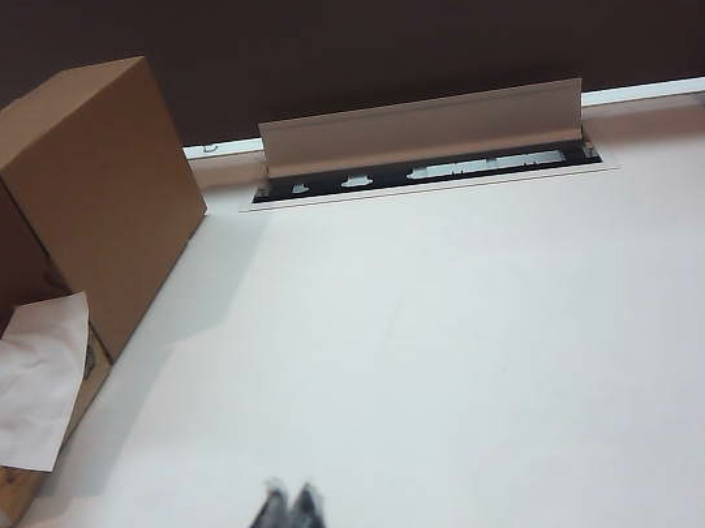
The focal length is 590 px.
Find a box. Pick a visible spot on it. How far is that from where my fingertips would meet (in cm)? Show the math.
Where the fingertips would meet: pixel (294, 496), depth ≈ 9.6 cm
Box: pixel (69, 194), depth ≈ 43.8 cm
Ahead = object depth − fingertip depth = 43.8 − 9.6 = 34.2 cm
Right of the fingertips ≈ -19.8 cm
Down from the fingertips ≈ -8.9 cm
Straight-line distance = √(ahead² + right² + down²) = √(34.2² + (-19.8)² + (-8.9)²) = 40.5 cm
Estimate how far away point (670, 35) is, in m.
0.656
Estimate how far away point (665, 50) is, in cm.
66.6
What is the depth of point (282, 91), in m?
0.726
